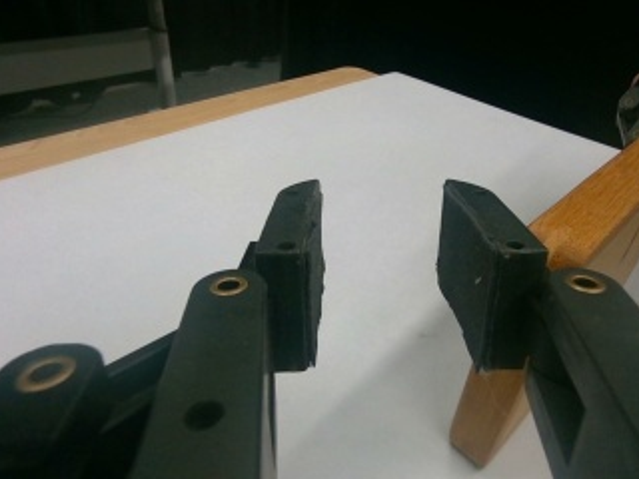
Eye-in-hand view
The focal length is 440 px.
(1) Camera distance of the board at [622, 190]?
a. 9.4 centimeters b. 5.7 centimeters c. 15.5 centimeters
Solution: c.
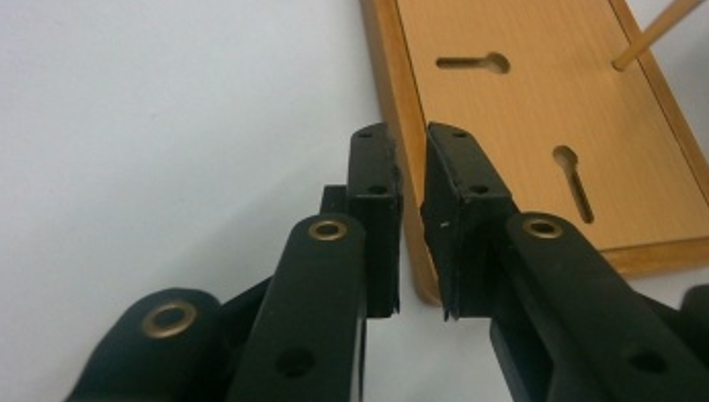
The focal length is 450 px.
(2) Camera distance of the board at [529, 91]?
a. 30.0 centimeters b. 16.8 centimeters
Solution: b.
